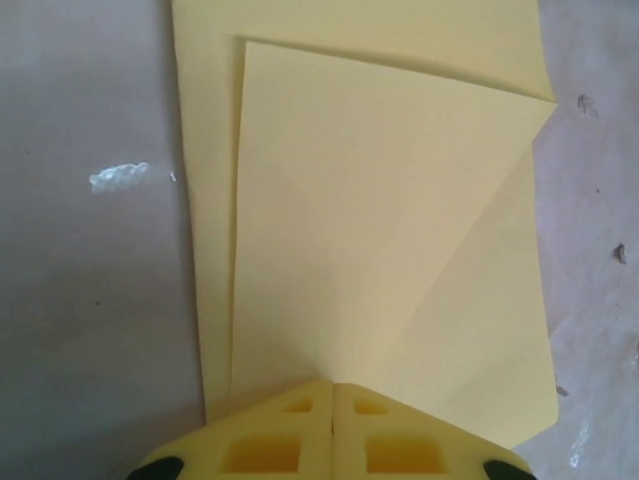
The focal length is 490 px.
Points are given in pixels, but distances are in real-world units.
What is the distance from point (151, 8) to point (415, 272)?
73 millimetres

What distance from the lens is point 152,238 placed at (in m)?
0.076

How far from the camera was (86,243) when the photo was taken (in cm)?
7.0

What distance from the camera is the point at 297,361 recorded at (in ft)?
0.306

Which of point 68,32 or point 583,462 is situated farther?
point 583,462

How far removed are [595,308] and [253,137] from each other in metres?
0.129

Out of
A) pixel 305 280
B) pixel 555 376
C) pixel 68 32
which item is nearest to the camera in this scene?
pixel 68 32

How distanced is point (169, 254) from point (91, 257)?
11 mm

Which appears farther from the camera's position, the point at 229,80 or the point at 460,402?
the point at 460,402

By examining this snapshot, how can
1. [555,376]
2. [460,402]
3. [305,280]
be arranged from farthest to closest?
[555,376] > [460,402] > [305,280]

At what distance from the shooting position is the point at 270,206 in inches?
3.44

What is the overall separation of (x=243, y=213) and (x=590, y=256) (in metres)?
0.120

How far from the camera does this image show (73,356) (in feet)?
0.232

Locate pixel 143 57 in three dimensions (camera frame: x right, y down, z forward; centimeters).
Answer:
(-2.6, -2.7, 7.3)

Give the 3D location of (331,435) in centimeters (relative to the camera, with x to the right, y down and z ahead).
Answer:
(0.2, 2.8, 7.1)

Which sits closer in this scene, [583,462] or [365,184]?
[365,184]

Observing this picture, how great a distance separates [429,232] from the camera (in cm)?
11.1

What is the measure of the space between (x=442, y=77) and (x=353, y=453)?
3.26 inches

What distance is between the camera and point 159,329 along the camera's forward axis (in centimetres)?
7.7

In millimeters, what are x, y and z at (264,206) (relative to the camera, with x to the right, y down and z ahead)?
(-10, -6, 87)

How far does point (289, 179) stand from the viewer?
0.089 meters

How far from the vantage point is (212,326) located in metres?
0.082

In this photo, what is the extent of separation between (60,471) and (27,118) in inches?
1.97
